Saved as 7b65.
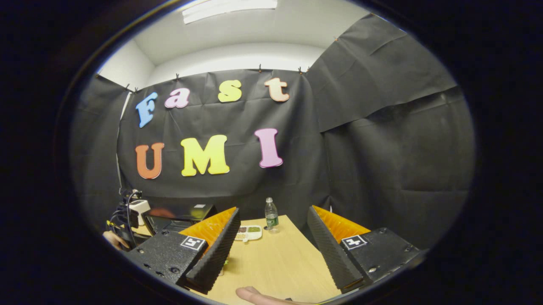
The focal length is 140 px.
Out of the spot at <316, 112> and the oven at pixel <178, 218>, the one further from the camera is the spot at <316, 112>.
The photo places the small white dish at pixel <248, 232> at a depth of 57 cm.
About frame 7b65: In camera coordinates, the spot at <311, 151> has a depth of 104 cm.
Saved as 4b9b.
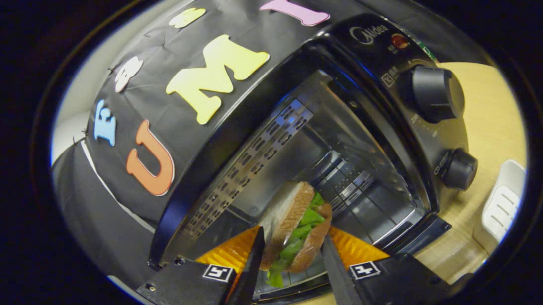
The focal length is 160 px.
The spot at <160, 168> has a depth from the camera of 54 cm.
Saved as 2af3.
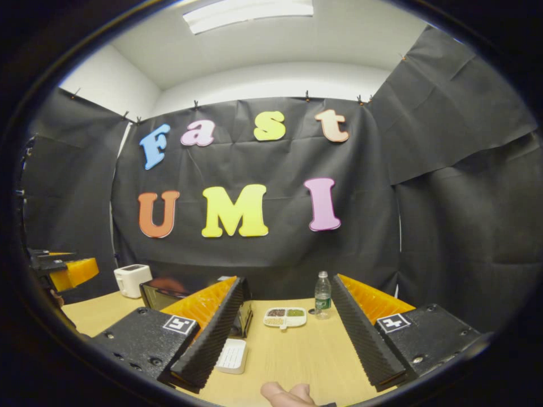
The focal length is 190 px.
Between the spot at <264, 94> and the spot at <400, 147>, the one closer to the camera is the spot at <400, 147>.
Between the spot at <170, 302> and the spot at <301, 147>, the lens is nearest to the spot at <170, 302>.
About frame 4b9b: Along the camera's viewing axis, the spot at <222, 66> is 50 cm out.
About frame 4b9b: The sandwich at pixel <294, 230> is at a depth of 10 cm.
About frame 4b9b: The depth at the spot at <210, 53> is 49 cm.
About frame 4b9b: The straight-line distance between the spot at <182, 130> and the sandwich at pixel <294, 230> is 58 cm.
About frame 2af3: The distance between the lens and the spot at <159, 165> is 97 cm.
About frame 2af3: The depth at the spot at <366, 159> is 98 cm.
